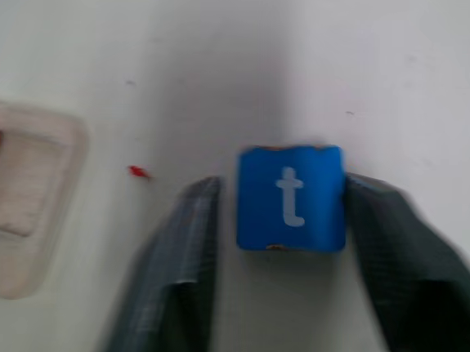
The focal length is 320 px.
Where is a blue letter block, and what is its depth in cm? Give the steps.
Location: (291, 186)
Edges: (238, 198), (340, 198)
Size in the image = 340 - 238 = 102 px
Physical size ≈ 3.1 cm
Depth = focal length · physical size / size in the image = 320 · 3.1 / 102 = 9.7 cm
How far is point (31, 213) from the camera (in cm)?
11.0
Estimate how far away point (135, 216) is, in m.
0.110
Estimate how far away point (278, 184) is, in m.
0.096
